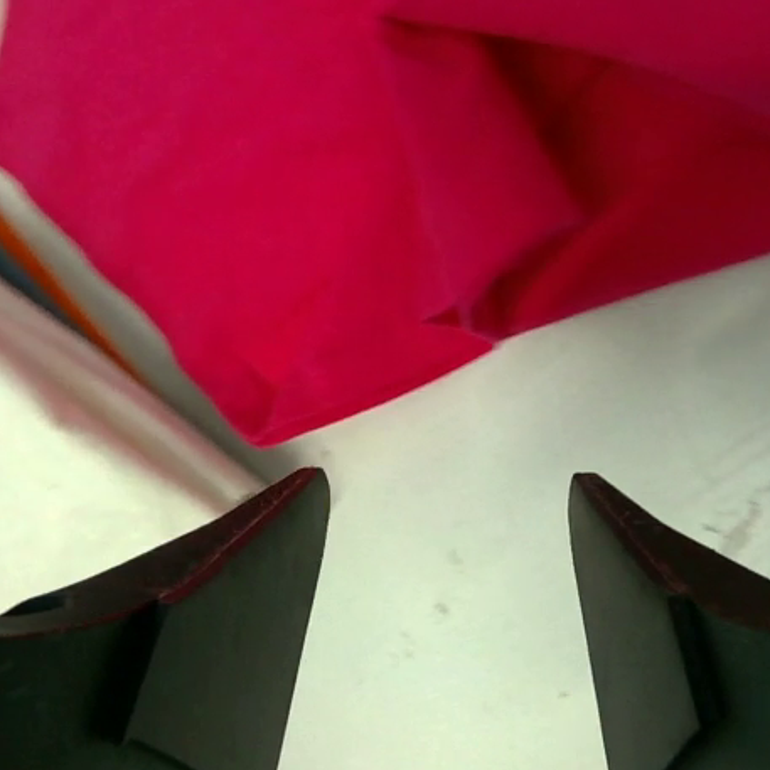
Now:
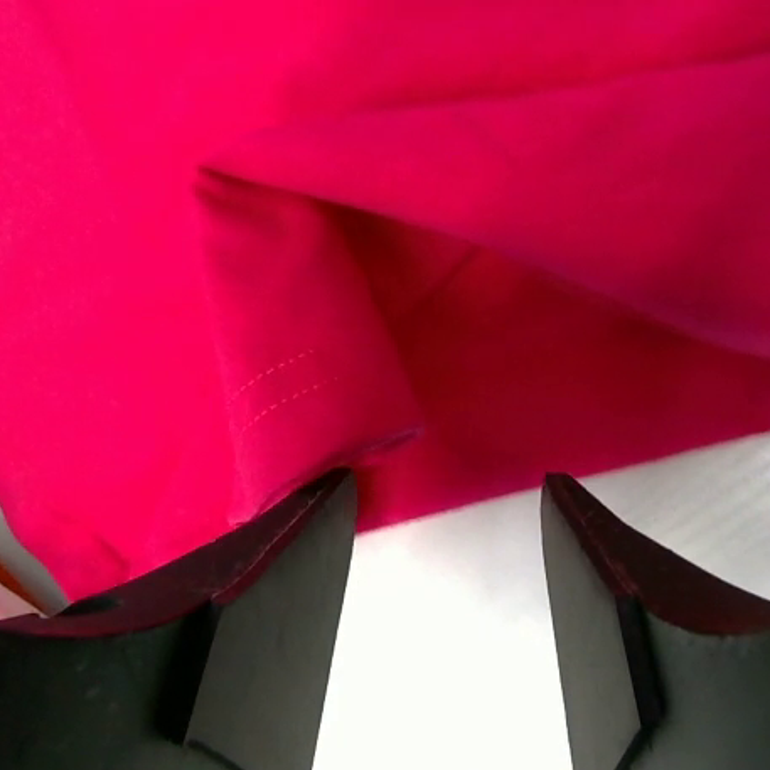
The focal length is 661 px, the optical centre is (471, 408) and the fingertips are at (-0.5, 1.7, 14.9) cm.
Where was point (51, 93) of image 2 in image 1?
out of view
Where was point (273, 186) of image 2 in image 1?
[442, 25]
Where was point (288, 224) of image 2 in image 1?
[453, 57]
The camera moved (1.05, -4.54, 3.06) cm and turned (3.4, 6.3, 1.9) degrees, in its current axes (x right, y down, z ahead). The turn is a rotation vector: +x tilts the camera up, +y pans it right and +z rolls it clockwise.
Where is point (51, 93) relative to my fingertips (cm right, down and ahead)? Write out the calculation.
In image 1: out of view, so can't triangulate
Depth by eye ≈ 18.7 cm
Right of the camera ≈ -12.1 cm
Down from the camera ≈ -9.1 cm
From the fingertips = (right, down, depth) − fingertips = (-12.1, -9.1, 18.7) − (-0.5, 1.7, 14.9) = (-11.6, -10.8, 3.8) cm
Between the fingers? no
